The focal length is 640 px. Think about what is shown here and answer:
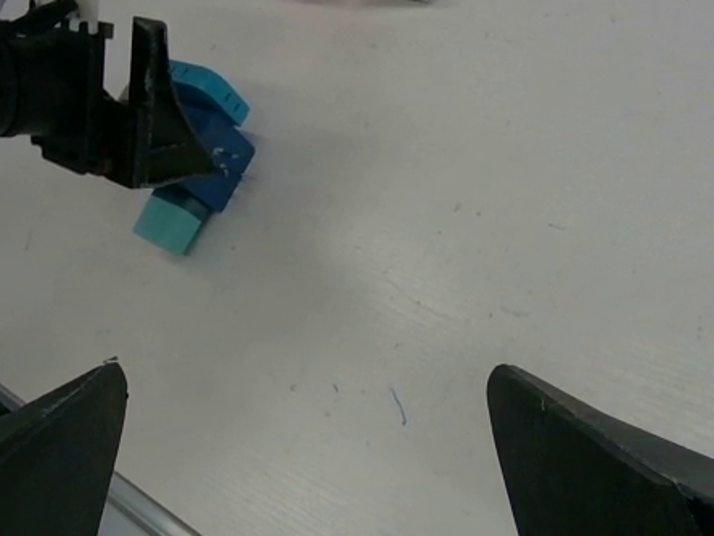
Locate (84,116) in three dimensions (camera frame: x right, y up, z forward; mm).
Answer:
(-164, 91, 373)

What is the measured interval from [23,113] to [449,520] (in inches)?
13.00

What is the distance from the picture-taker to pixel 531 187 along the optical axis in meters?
0.407

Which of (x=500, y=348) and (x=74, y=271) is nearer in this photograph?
(x=500, y=348)

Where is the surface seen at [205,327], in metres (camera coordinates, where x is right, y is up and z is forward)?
(-0.113, -0.044, 0.463)

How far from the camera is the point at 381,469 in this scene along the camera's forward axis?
0.379m

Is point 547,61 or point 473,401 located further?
point 547,61

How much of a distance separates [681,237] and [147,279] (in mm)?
375

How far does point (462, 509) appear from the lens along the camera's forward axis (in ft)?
1.162

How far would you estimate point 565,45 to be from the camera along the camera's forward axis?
0.435m

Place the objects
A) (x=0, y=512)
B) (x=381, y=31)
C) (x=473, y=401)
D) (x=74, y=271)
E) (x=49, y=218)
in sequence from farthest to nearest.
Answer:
1. (x=49, y=218)
2. (x=74, y=271)
3. (x=381, y=31)
4. (x=473, y=401)
5. (x=0, y=512)

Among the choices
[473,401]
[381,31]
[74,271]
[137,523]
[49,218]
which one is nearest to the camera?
[473,401]

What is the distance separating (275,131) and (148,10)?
233 mm

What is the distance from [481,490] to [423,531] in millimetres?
41

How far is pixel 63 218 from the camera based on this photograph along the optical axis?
1.846 feet

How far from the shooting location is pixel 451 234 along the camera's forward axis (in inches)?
16.41

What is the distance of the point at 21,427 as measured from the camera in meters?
0.097

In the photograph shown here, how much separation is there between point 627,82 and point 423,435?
0.825 ft

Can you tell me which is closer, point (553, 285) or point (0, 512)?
point (0, 512)

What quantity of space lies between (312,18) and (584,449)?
0.495m

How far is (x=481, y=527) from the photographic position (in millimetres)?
348

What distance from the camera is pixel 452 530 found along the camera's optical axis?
35.2 centimetres

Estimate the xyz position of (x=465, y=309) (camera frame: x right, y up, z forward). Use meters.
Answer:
(0.066, -0.026, 0.395)
